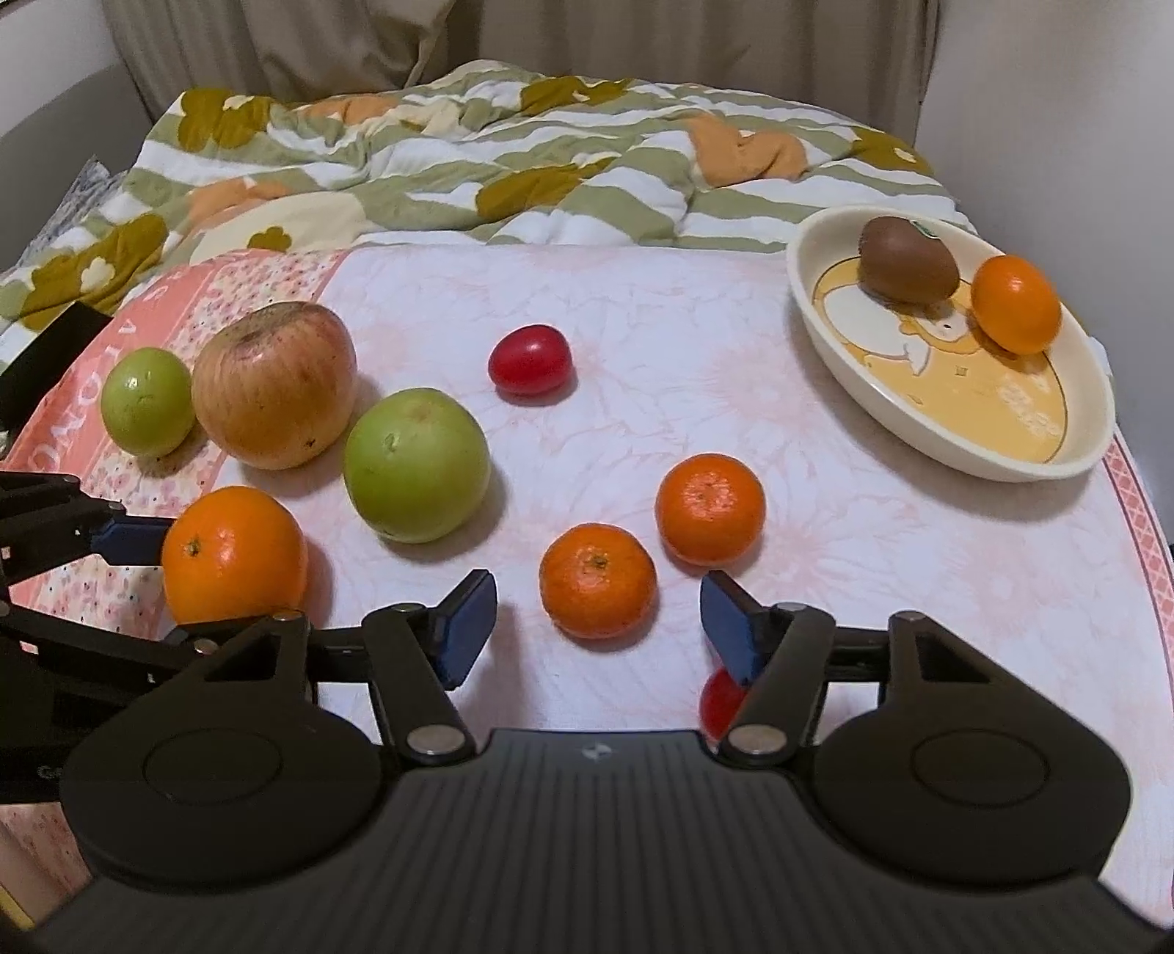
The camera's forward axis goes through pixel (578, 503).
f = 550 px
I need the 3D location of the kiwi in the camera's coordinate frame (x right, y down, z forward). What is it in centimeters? 16.6, -10.0, 24.3
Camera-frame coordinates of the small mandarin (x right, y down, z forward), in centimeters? 0.1, 3.7, 15.6
